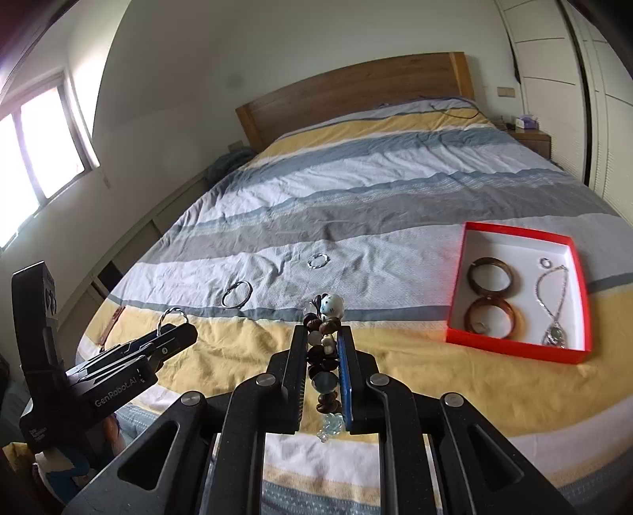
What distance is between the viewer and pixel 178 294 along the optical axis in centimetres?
54.7

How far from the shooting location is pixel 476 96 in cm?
120.8

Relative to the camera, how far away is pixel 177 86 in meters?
1.445

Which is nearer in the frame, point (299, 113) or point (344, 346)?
point (344, 346)

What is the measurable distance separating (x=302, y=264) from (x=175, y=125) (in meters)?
2.029

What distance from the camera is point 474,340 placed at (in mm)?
229

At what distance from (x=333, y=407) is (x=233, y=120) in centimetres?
230.8

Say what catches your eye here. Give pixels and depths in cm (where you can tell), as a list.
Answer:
- red jewelry box (518,347): 19.4 cm
- silver necklace (554,301)
- window (40,151)
- brown beaded bracelet (323,349)
- nightstand (532,141)

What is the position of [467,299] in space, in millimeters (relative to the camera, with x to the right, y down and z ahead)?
(199, 40, 292)

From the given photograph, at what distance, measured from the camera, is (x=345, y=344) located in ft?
0.333

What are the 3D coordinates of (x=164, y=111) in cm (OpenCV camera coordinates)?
(-132.0, -132.3, 139.4)

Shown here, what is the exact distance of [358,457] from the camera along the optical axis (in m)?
0.192

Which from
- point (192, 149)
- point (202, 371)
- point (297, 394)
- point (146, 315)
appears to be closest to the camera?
point (297, 394)

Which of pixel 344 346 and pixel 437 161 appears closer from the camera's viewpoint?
pixel 344 346

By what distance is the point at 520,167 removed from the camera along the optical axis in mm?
506

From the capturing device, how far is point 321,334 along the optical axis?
116mm

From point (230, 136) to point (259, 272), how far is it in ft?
6.489

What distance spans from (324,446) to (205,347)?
0.877 ft
